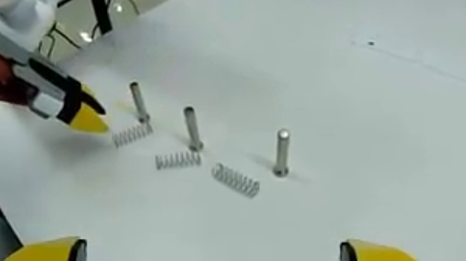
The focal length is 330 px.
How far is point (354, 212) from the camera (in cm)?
29.0
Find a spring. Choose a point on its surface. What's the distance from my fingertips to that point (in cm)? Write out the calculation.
Where the fingertips would meet: at (215, 253), depth ≈ 12.5 cm
Spring: at (226, 174), depth ≈ 35.0 cm
Ahead = object depth - fingertip depth = 35.0 - 12.5 = 22.5 cm
Right of the fingertips ≈ 1.8 cm
Down from the fingertips ≈ 1.6 cm
Distance = √(ahead² + right² + down²) = √(22.5² + 1.8² + 1.6²) = 22.6 cm
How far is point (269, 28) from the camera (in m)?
0.608
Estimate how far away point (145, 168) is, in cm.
37.2
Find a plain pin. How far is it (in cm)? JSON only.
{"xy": [135, 89], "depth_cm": 40.4}
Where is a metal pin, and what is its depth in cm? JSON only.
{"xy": [280, 170], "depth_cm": 33.7}
